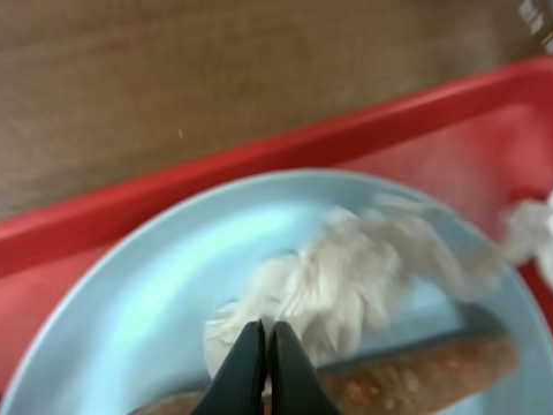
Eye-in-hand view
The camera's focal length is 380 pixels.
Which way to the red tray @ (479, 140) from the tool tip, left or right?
Right for the red tray @ (479, 140).

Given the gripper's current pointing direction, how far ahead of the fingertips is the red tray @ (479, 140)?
8.2 centimetres in the pointing direction.

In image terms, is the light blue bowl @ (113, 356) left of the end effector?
yes

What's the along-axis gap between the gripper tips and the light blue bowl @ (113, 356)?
1.4 centimetres.

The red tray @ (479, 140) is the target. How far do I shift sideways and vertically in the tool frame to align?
Go 8.8 centimetres right and 3.0 centimetres up.

